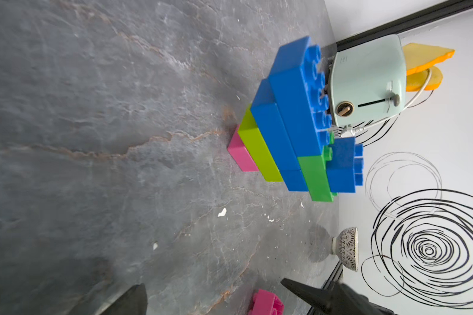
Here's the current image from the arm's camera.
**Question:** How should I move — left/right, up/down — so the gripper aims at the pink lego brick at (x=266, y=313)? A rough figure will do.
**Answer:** right by 27 mm, then down by 104 mm

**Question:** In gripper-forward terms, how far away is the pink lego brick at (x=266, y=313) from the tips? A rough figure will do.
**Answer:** 54 mm

